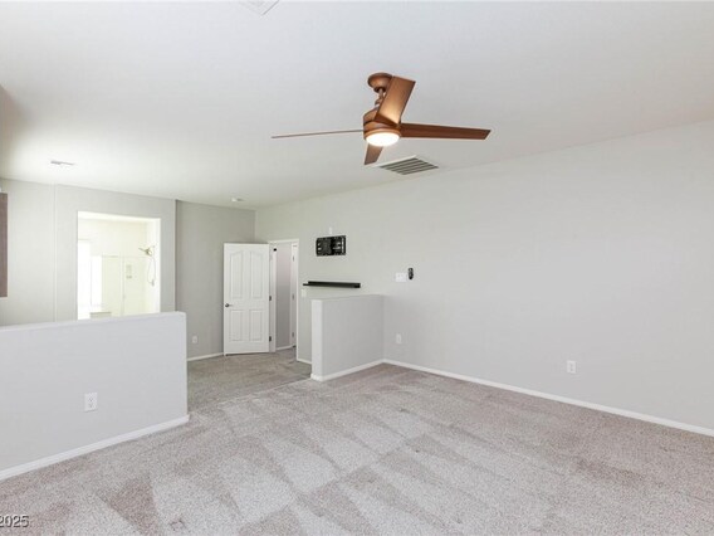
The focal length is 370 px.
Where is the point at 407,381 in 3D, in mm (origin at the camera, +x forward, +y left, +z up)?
(4534, -626, -1393)

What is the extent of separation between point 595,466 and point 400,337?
114 inches

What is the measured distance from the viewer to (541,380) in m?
3.98

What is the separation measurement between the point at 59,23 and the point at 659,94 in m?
3.71

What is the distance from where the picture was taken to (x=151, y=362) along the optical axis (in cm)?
321

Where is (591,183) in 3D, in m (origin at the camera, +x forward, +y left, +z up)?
(3.64, -2.31, 0.84)

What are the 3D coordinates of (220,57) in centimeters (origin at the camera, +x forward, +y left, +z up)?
(214, 78, 121)

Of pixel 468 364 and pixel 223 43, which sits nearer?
pixel 223 43

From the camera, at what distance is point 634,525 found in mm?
2020

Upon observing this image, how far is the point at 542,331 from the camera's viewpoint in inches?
156

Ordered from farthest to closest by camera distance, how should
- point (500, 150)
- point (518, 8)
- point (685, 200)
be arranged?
1. point (500, 150)
2. point (685, 200)
3. point (518, 8)

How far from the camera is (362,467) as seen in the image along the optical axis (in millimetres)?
2611

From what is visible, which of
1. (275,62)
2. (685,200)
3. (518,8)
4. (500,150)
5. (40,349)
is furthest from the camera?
(500,150)

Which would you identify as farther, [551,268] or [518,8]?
[551,268]

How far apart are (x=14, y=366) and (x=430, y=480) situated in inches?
114

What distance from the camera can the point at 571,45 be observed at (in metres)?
2.05

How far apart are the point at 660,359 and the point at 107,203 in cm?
689

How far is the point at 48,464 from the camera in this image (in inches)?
105

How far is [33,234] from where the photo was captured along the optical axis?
4.85 metres

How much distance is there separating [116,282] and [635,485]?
25.0 ft

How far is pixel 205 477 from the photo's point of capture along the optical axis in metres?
2.49

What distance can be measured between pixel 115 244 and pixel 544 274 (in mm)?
7020

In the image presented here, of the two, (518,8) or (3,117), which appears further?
(3,117)
